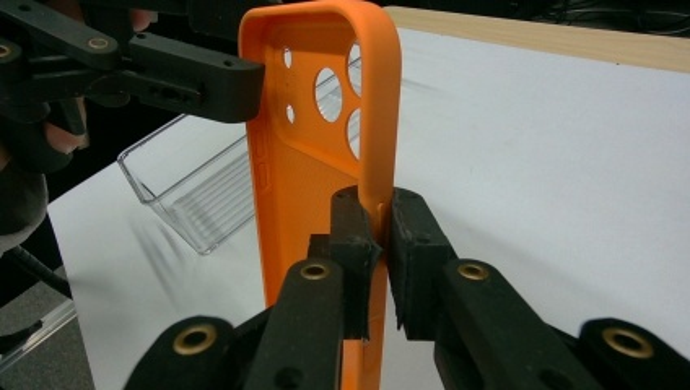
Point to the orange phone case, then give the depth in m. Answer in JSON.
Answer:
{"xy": [300, 186], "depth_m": 0.128}

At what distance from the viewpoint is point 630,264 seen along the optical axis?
0.208 meters

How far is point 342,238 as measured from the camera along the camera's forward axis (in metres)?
0.073

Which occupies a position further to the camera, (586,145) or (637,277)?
(586,145)

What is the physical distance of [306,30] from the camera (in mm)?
97

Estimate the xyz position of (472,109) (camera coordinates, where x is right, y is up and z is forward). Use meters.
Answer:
(0.125, 0.083, 0.340)

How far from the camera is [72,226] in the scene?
383mm

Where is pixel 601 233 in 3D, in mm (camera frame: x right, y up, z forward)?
(166, -24, 225)

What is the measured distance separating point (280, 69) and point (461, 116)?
263mm

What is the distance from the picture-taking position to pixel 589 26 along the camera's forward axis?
1452 millimetres

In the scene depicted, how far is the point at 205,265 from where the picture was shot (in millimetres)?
295

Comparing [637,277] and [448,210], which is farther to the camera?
[448,210]

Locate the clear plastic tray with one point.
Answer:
(196, 195)

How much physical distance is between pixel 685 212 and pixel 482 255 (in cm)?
12.6

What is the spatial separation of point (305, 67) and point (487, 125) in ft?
0.856

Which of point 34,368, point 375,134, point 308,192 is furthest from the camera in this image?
point 34,368

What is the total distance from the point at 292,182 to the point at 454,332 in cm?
8.3

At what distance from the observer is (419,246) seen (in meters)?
0.071

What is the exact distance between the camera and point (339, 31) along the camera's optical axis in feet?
0.288
